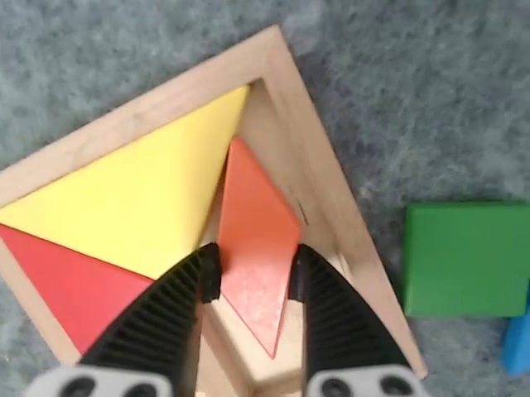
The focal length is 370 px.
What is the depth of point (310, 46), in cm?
10.8
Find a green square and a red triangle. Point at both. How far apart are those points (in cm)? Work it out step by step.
Green square: at (464, 260), depth ≈ 11.1 cm
Red triangle: at (74, 285), depth ≈ 12.8 cm
Difference in the image plane ≈ 12.5 cm
Depth difference = 12.8 − 11.1 = 1.7 cm
Distance = √(difference in the image plane² + depth difference²) = √(12.5² + 1.7²) = 12.6 cm
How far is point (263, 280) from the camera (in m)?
0.121
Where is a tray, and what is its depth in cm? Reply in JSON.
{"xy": [322, 189], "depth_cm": 11.1}
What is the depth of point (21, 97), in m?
0.122
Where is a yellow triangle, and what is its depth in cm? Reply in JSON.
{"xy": [142, 207], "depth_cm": 11.8}
